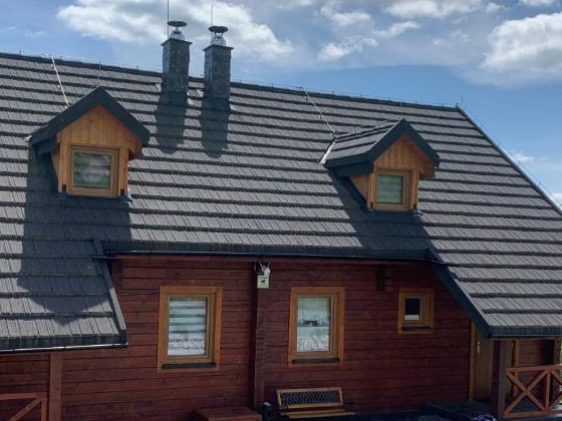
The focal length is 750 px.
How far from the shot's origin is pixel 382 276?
12546 mm

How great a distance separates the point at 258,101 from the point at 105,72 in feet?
10.0

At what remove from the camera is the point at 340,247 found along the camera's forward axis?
11.7 m

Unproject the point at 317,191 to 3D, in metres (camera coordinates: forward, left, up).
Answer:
(12.92, -0.62, 0.31)

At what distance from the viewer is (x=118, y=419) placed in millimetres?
10479

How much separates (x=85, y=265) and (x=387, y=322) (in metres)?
5.48

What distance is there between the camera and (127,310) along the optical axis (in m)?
10.6

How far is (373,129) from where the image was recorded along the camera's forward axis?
13805mm

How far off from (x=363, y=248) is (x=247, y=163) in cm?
258

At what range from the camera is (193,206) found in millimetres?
11357

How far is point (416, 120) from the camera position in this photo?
54.5 feet

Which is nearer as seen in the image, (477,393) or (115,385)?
(115,385)

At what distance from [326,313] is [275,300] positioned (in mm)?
1069

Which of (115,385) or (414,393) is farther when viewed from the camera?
(414,393)

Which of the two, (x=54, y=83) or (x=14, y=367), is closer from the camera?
(x=14, y=367)

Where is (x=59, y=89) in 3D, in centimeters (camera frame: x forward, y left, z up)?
(1278, 381, 208)

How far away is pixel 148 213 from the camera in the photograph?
10919mm

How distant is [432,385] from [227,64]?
7127 mm

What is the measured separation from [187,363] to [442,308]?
475 centimetres

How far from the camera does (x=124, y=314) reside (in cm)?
1056

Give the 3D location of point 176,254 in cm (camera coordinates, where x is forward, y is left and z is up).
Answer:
(1046, 148, -62)
